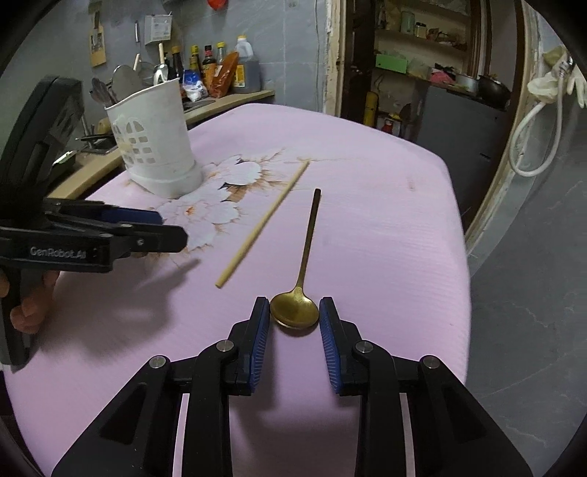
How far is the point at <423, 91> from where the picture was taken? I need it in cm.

77.8 cm from the camera.

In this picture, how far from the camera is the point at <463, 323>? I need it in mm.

Somewhere near 117 mm.

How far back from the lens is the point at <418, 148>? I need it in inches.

Approximately 13.1 in.

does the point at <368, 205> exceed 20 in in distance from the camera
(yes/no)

No

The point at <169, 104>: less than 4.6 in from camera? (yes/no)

No

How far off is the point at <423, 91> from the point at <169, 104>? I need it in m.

Around 1.168 m, point to point.

